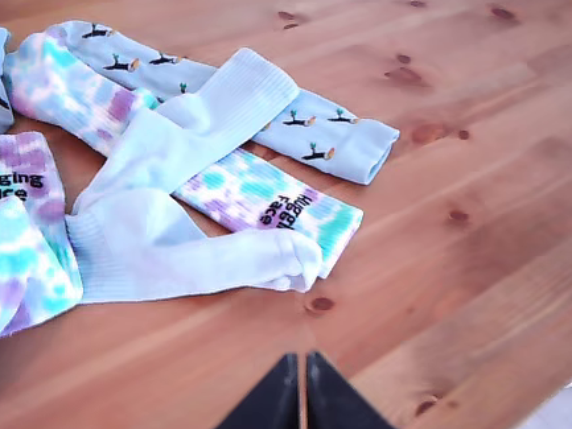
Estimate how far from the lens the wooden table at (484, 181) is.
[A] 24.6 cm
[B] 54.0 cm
[B]
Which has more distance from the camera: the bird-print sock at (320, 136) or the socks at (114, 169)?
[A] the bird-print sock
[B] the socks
[A]
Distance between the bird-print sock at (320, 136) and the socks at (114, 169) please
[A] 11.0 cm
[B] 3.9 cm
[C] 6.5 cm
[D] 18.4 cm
[D]
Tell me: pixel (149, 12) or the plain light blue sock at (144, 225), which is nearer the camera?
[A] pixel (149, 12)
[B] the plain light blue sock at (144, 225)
[B]
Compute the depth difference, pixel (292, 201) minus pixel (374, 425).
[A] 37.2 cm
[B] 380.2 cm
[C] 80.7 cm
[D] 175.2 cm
[A]
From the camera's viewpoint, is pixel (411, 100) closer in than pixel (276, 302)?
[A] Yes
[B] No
[B]
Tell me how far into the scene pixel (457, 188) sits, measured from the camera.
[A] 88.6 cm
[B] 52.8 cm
[B]
